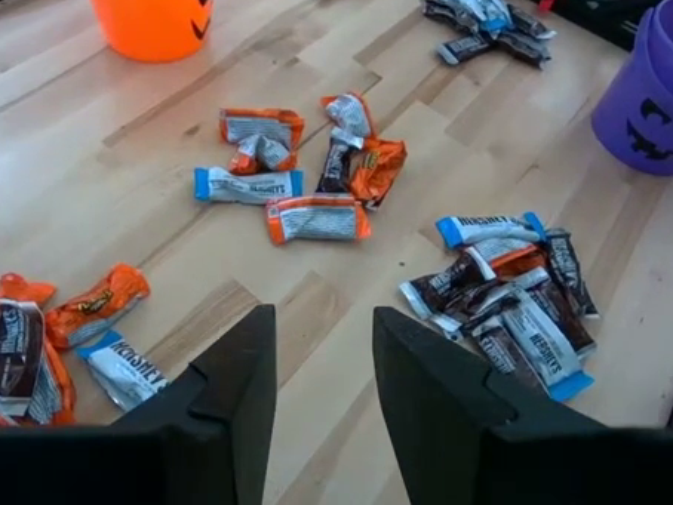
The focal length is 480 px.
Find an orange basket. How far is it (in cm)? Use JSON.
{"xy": [151, 3], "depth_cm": 42.1}
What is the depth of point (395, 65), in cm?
52.6
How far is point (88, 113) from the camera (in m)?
0.442
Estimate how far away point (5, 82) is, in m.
0.451
